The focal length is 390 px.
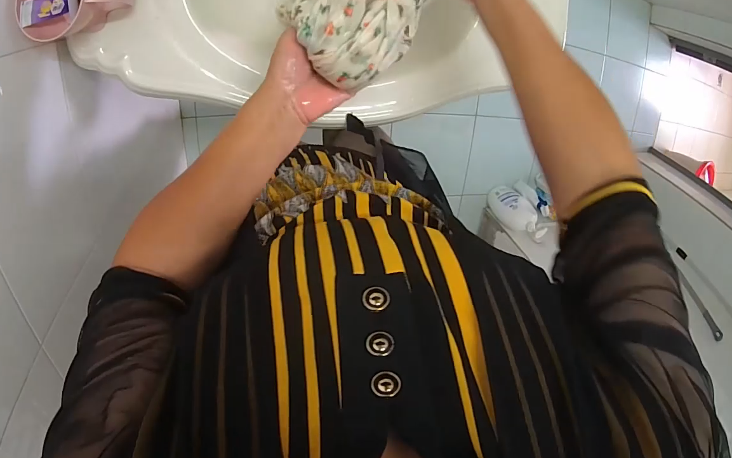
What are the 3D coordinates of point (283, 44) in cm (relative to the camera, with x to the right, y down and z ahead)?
(-6.9, -16.3, 31.0)

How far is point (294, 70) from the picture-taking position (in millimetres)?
320

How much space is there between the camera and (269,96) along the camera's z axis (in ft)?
1.05

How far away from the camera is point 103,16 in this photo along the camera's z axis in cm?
35.1

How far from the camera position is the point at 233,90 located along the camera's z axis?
1.548 ft

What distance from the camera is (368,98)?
0.50 metres

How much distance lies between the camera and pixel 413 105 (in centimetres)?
51.7

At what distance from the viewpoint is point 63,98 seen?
392 mm

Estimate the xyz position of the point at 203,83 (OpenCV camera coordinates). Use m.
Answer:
(-0.207, -0.191, 0.449)

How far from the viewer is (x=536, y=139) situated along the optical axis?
12.90 inches

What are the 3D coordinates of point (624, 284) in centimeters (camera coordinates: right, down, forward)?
(16.8, 3.7, 20.8)

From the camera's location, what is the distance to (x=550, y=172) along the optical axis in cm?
32.2
